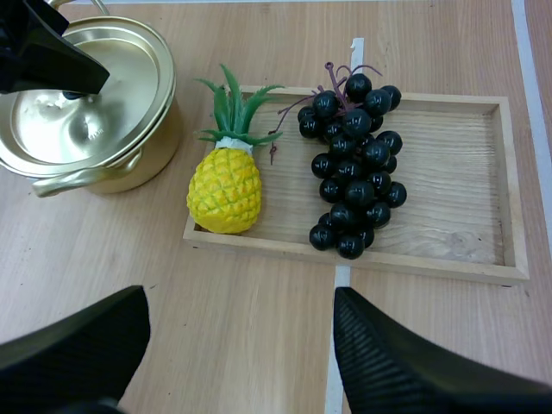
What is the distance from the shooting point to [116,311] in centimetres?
9.4

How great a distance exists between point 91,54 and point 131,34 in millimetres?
41

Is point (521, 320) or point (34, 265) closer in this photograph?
point (521, 320)

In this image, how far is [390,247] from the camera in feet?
0.885

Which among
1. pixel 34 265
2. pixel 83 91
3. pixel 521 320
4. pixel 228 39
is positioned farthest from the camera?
pixel 228 39

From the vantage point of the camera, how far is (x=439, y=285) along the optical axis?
0.859ft

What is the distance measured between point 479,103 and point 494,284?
0.155 metres

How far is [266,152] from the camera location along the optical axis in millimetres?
315

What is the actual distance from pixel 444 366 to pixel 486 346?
0.750 ft

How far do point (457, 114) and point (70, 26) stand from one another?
1.211 ft

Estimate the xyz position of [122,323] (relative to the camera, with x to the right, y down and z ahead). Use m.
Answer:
(-0.046, 0.033, 0.097)

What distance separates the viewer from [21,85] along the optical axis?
0.774 ft

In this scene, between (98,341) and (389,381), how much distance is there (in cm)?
7.1

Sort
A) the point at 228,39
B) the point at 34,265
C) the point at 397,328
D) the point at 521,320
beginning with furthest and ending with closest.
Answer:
1. the point at 228,39
2. the point at 34,265
3. the point at 521,320
4. the point at 397,328

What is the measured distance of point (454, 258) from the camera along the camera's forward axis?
260 millimetres

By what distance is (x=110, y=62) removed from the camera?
294 millimetres

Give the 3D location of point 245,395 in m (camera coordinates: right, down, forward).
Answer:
(-0.025, 0.140, 0.250)

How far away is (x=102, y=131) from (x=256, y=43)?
0.204 m

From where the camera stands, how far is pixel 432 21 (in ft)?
1.175

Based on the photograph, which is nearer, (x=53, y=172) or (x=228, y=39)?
(x=53, y=172)

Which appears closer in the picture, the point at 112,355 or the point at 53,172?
the point at 112,355

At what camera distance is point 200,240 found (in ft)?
0.903

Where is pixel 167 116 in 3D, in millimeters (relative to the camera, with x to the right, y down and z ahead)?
(-95, -81, 287)
